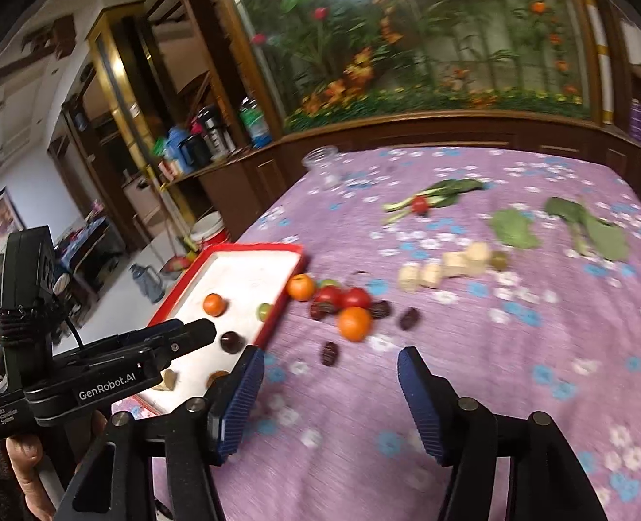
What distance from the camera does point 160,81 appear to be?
62.34 inches

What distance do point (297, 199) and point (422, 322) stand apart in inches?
17.09

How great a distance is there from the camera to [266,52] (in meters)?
1.196

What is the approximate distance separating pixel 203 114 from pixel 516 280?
2.022 metres

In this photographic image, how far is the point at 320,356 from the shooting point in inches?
10.75

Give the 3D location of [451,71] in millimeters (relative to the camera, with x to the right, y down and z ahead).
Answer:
(615, -933, 974)

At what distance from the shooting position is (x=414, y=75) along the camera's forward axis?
3.491ft

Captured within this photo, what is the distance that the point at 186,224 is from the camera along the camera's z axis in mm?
2107

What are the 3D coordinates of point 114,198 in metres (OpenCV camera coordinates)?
(-2.740, -0.877, 2.795)

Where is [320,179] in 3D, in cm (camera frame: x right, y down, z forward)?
(0.0, -18.5, 60.6)

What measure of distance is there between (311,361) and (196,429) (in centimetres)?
22.5

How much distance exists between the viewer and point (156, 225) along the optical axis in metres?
3.666

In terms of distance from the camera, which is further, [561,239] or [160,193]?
[160,193]

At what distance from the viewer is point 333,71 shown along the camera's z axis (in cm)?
117.7

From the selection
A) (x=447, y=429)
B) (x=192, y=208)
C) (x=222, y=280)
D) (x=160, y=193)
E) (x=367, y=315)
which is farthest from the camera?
(x=192, y=208)

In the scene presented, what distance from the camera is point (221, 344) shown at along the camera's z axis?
1.006 ft

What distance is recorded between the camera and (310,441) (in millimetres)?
206

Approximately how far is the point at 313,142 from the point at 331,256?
1.204 metres

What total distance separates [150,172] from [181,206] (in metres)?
0.415

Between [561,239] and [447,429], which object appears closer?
[447,429]

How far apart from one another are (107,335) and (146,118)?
6.330ft

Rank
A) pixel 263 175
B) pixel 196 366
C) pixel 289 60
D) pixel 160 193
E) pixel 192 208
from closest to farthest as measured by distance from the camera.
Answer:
pixel 196 366
pixel 289 60
pixel 263 175
pixel 160 193
pixel 192 208
